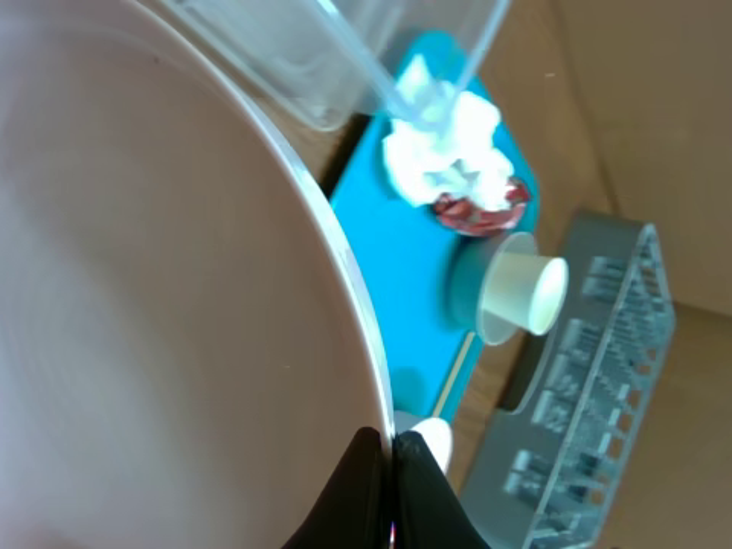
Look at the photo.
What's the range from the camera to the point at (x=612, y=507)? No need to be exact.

106 centimetres

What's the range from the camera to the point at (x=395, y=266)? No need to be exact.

43 centimetres

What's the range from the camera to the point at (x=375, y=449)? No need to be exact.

8 centimetres

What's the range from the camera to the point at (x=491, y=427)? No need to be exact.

67 centimetres

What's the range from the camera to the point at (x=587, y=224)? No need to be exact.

70 centimetres

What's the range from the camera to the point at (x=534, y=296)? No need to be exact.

45 centimetres

